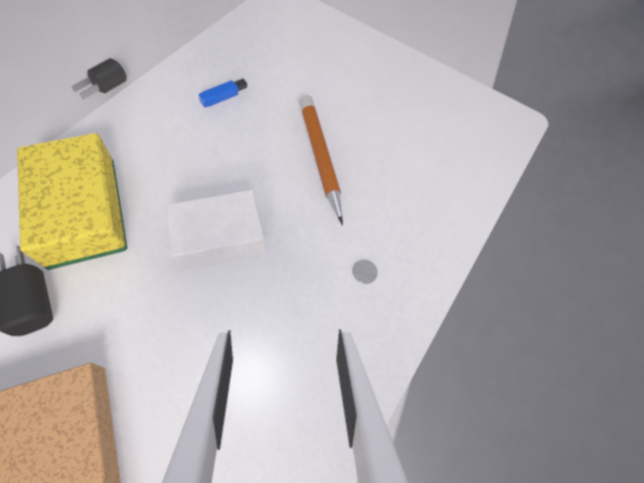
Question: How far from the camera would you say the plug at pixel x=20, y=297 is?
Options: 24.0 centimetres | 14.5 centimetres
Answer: 24.0 centimetres

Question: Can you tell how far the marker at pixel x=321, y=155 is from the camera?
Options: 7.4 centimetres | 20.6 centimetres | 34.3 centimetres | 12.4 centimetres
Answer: 34.3 centimetres

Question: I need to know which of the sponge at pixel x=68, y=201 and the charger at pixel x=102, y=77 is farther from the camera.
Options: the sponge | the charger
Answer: the charger

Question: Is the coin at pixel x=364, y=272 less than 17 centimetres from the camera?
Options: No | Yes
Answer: No

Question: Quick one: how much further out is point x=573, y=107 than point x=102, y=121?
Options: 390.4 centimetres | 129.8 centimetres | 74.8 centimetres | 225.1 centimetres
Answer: 129.8 centimetres

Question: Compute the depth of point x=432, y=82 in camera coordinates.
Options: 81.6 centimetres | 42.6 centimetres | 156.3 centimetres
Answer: 42.6 centimetres

